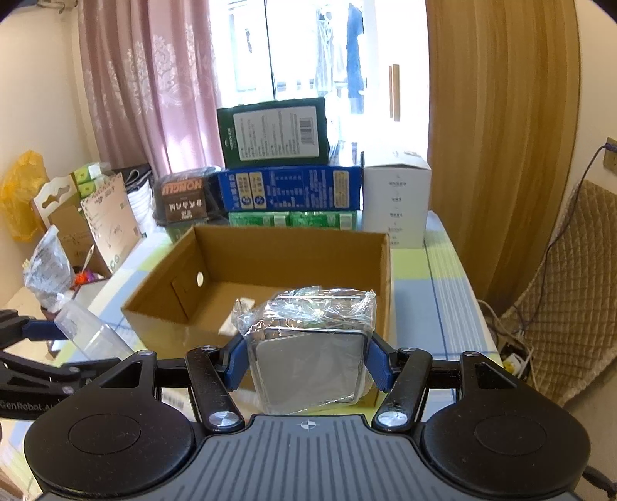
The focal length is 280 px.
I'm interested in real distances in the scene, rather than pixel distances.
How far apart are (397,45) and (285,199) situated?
754mm

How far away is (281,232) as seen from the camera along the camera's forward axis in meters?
0.447

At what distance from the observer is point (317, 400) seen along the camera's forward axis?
0.139m

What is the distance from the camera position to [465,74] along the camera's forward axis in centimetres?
49.1

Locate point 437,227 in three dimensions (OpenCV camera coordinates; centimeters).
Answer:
(31.8, -9.7, 65.5)

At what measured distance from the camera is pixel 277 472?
42 mm

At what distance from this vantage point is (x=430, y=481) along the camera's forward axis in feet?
0.123

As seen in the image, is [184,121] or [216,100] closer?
[216,100]

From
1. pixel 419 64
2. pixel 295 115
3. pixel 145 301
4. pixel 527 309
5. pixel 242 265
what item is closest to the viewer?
pixel 145 301

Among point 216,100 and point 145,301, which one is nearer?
point 145,301

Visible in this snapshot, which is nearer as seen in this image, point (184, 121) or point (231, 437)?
point (231, 437)

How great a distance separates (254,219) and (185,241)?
6.60 inches

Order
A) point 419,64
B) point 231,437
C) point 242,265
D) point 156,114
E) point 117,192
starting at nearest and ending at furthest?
point 231,437 < point 242,265 < point 419,64 < point 117,192 < point 156,114

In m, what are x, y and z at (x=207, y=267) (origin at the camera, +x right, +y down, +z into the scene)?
(-0.192, 0.001, 0.529)

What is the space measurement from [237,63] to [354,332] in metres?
1.753

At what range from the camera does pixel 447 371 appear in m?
0.083

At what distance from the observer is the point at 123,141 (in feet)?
4.932

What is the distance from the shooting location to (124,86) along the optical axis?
124.0 cm

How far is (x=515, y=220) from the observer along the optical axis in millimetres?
699

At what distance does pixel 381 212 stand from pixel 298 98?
26.9cm

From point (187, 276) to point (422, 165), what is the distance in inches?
18.73

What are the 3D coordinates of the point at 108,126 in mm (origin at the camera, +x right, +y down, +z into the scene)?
(-1350, -948, 1443)

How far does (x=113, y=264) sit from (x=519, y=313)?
170.5 cm
